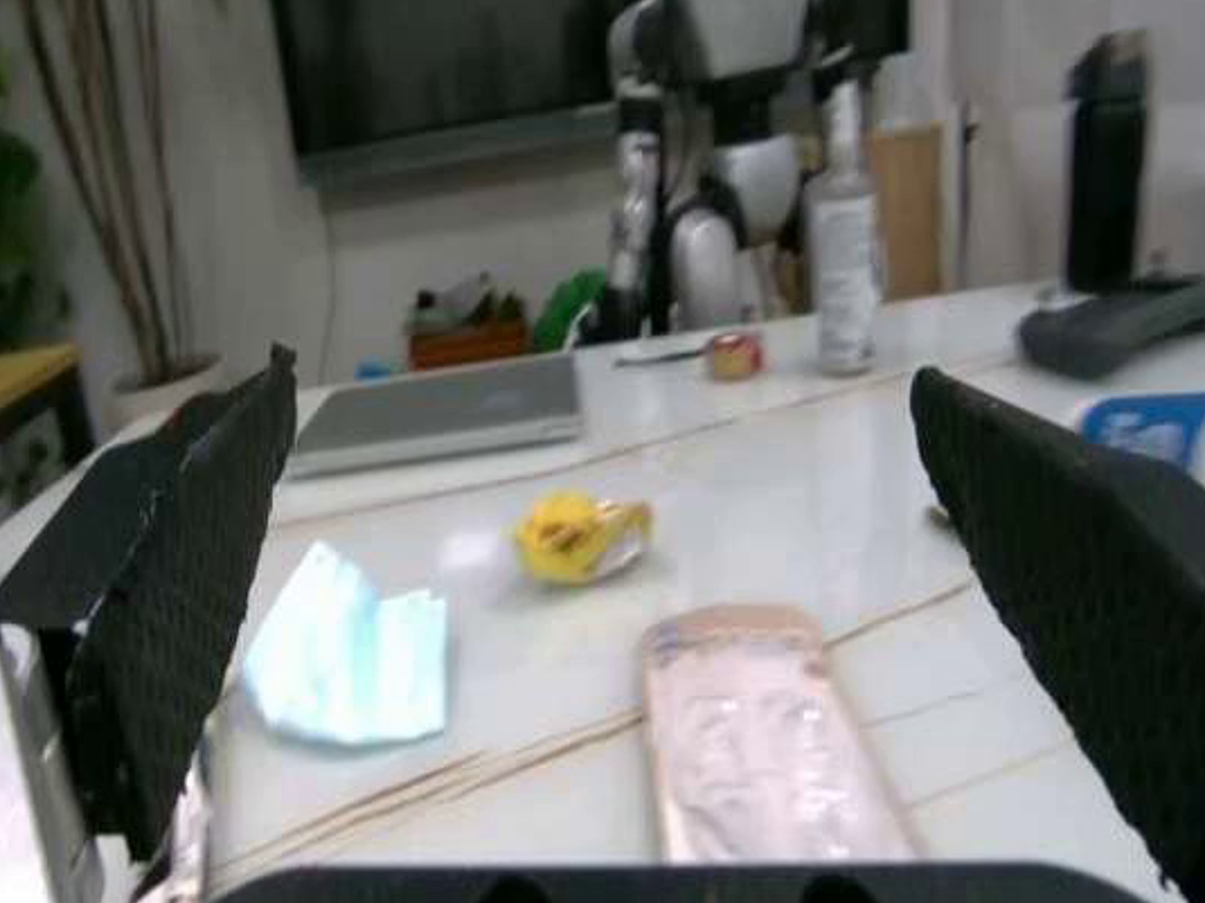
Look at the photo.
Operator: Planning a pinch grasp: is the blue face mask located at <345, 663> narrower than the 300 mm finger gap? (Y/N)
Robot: Y
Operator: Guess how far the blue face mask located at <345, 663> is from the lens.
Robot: 45.8 cm
